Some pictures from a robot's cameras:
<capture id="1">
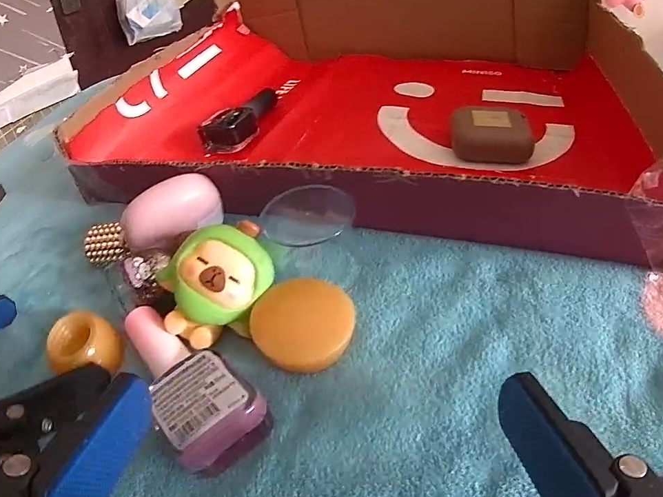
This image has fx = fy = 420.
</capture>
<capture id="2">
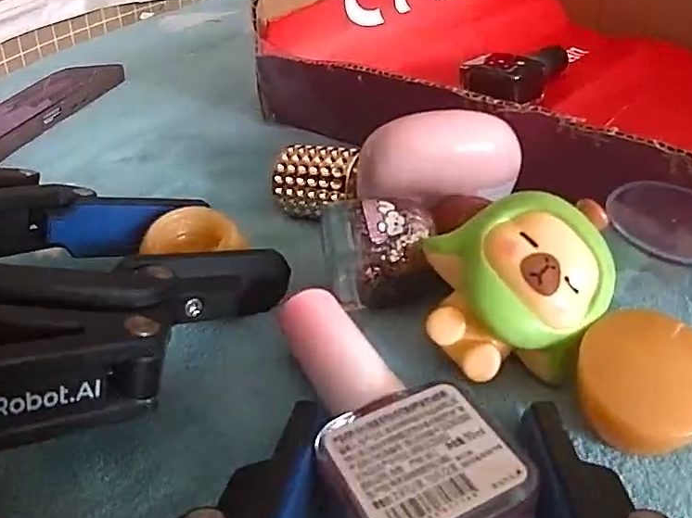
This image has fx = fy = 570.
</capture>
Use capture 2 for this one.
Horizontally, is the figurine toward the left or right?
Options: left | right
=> right
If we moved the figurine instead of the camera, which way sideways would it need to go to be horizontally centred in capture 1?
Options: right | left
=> right
